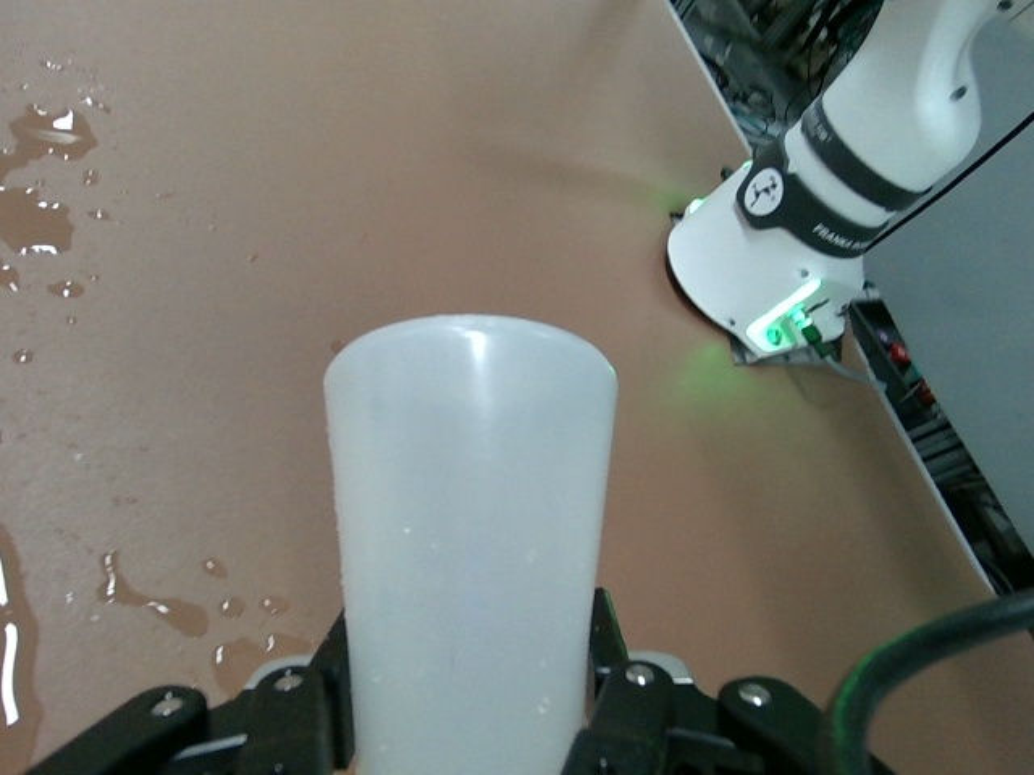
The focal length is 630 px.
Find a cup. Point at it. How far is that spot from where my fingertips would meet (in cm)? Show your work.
Where the fingertips would meet: pixel (479, 617), depth ≈ 16.4 cm
Cup: pixel (472, 420), depth ≈ 11.9 cm
Forward = object depth - fingertip depth = 11.9 - 16.4 = -4.5 cm
Right of the fingertips ≈ 0.2 cm
Down from the fingertips ≈ -5.4 cm
Straight-line distance = sqrt(forward^2 + right^2 + down^2) = sqrt((-4.5)^2 + 0.2^2 + (-5.4)^2) = 7.0 cm
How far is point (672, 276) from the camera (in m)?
0.61
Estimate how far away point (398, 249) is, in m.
0.48
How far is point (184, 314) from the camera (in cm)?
37.8
